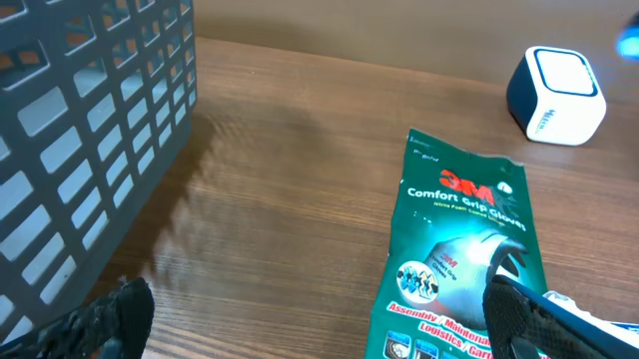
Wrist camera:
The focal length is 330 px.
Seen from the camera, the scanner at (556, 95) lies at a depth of 407 millimeters.
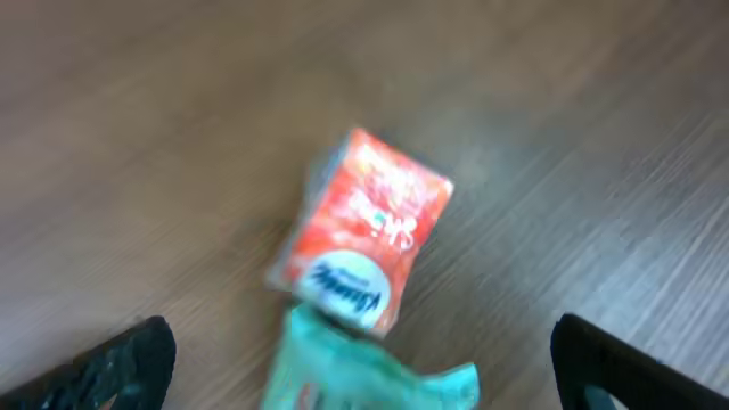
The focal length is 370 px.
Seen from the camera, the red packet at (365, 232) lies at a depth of 145 millimeters.
